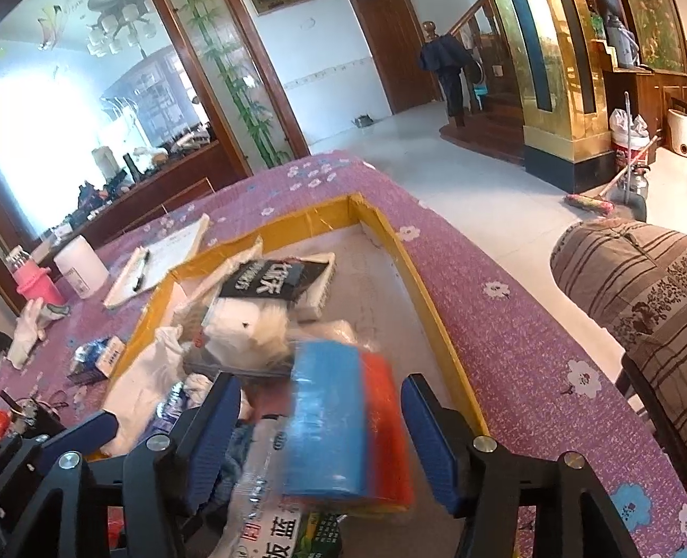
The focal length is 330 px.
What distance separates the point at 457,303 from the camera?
20.5 cm

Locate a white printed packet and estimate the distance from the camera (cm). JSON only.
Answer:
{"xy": [271, 548], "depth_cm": 8.2}

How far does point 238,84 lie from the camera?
1.110m

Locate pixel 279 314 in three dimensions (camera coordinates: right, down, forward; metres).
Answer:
(-0.033, 0.019, 0.168)

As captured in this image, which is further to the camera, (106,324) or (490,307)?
(106,324)

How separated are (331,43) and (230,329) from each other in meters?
4.799

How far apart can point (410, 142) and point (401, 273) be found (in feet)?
10.534

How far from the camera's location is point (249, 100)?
1.160 metres

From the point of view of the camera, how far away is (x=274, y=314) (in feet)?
0.554

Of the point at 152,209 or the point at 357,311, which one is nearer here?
the point at 357,311

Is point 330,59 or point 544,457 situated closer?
point 544,457

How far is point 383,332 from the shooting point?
207mm

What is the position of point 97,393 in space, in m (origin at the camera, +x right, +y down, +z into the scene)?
(-0.258, 0.119, 0.255)

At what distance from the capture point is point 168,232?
1.916 feet

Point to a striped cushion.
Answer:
[653,299]

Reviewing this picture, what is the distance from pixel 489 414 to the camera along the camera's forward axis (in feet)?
0.449

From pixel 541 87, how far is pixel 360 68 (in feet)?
10.810

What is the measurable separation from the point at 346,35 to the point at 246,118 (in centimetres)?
370.8

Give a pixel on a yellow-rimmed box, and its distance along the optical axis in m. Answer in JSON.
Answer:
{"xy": [430, 312], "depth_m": 0.160}

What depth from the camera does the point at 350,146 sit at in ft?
11.711
